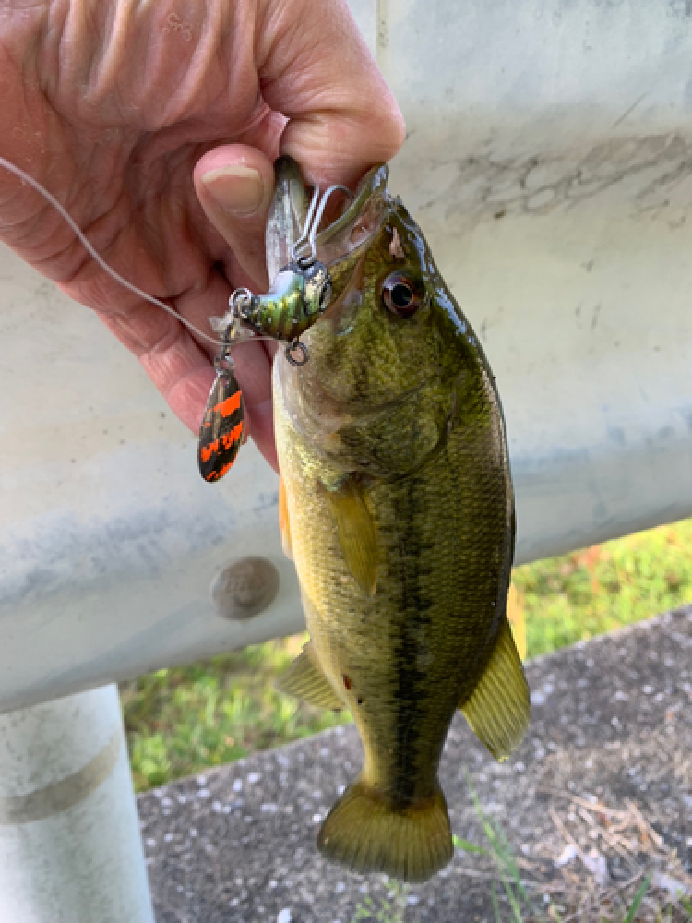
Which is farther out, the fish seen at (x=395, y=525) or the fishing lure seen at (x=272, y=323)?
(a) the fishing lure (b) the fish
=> b
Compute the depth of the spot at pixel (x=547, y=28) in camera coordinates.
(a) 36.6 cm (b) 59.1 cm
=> a
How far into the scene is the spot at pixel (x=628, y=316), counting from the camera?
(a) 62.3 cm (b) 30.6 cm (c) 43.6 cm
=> c
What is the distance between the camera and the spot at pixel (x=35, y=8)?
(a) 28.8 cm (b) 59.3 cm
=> a
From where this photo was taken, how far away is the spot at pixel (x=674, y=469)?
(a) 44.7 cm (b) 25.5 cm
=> a
